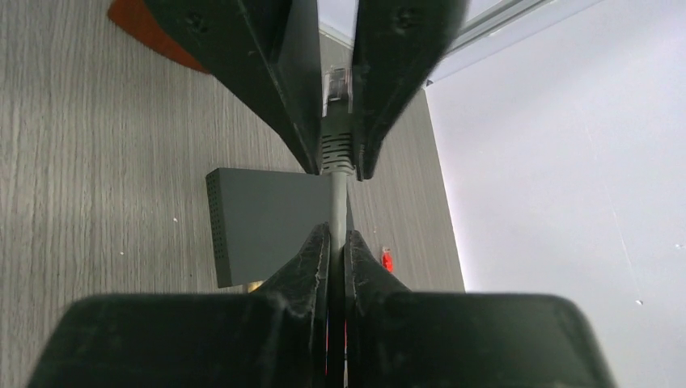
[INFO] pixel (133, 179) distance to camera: 0.267 m
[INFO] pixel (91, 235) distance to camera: 0.239 m
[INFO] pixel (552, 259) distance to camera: 0.539 m
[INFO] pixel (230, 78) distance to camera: 0.090 m
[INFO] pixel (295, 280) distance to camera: 0.088 m
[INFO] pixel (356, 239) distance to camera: 0.126 m
